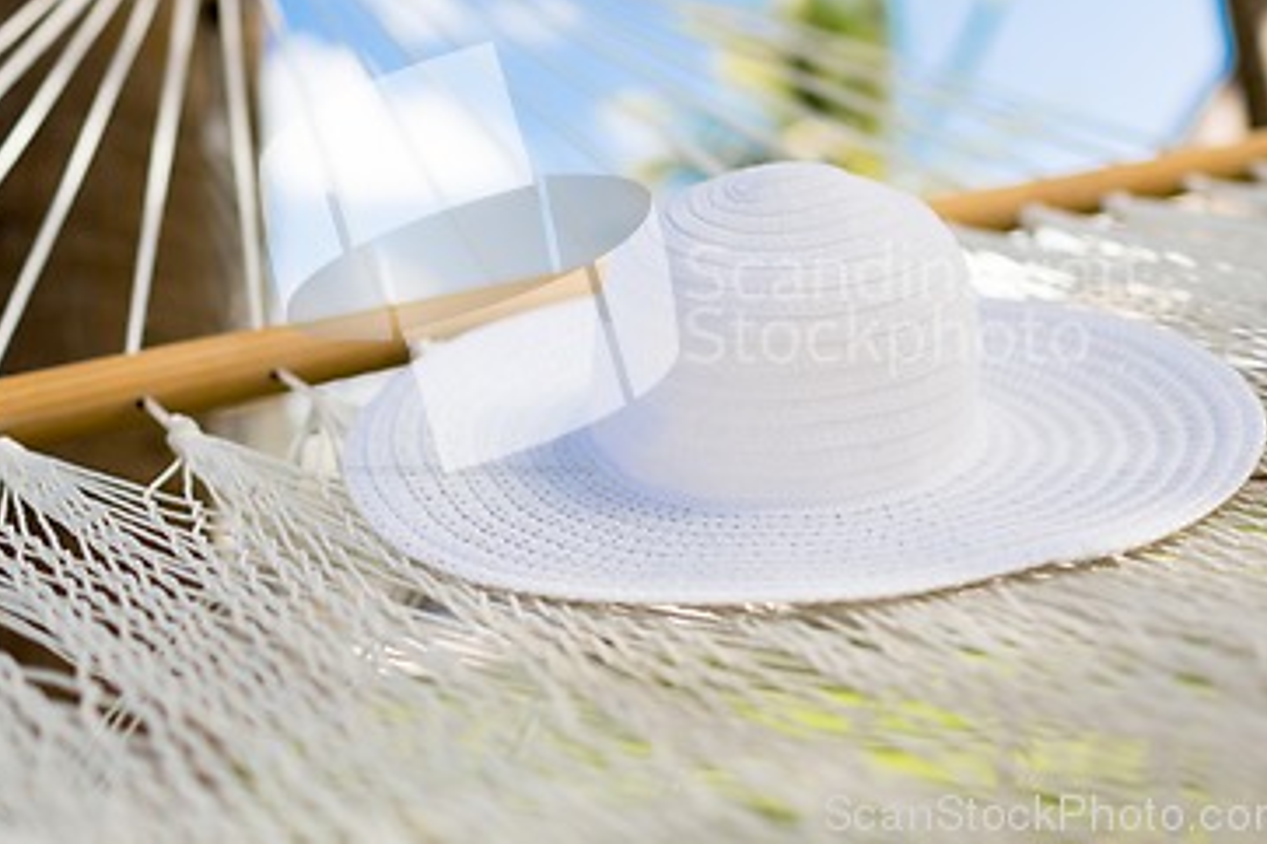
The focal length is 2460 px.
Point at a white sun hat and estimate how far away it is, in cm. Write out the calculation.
Position in the image: (820, 425)
Endpoints: (344, 467), (1247, 390)
Size in pixels = sqrt((1247 - 344)^2 + (467 - 390)^2) = 906 px
Real size: about 38.1 cm
Distance from the camera = focal length * real size / size in pixels = 2460 * 38.1 / 906 = 103.5 cm
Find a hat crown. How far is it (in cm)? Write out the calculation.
Position in the image: (803, 344)
Endpoints: (673, 495), (925, 208)
Size in pixels = sqrt((925 - 673)^2 + (495 - 208)^2) = 382 px
Real size: about 16.0 cm
Distance from the camera = focal length * real size / size in pixels = 2460 * 16.0 / 382 = 103.0 cm
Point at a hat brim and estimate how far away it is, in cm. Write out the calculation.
Position in the image: (981, 520)
Endpoints: (386, 534), (1261, 436)
Size in pixels = sqrt((1261 - 386)^2 + (534 - 436)^2) = 880 px
Real size: about 36.9 cm
Distance from the camera = focal length * real size / size in pixels = 2460 * 36.9 / 880 = 103.2 cm
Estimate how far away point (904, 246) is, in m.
1.043
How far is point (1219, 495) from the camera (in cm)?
100.4
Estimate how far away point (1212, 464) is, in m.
1.032
